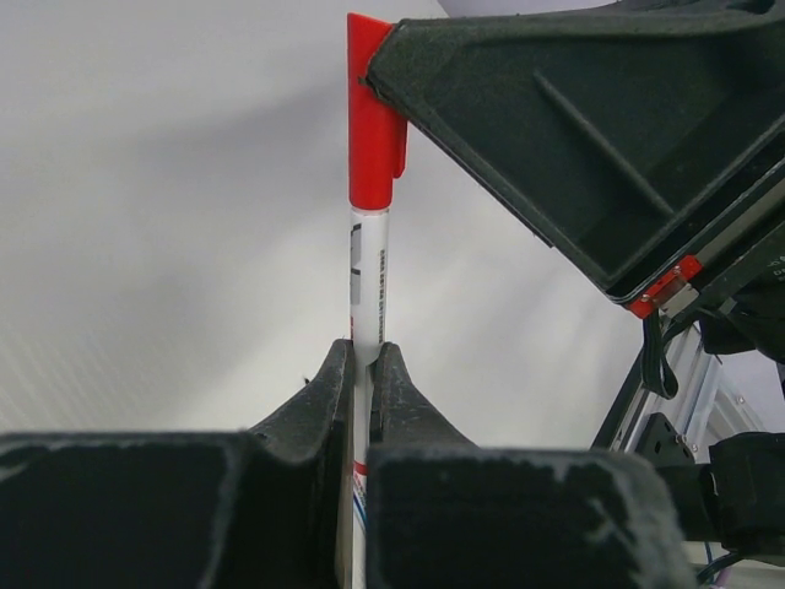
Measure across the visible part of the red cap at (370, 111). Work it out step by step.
Real size ≈ 1.0 cm
Edge pixels: (348, 111), (393, 111)
Size in pixels = 393 - 348 = 45 px
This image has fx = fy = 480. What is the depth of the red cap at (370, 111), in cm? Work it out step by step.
Depth = focal length × real size / size in pixels = 480 × 1.0 / 45 = 10.7 cm
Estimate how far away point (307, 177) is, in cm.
38.1
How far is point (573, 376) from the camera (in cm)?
46.9
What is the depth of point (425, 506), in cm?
3.2
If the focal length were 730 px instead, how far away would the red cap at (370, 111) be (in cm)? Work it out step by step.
Depth = focal length × real size / size in pixels = 730 × 1.0 / 45 = 16.2 cm
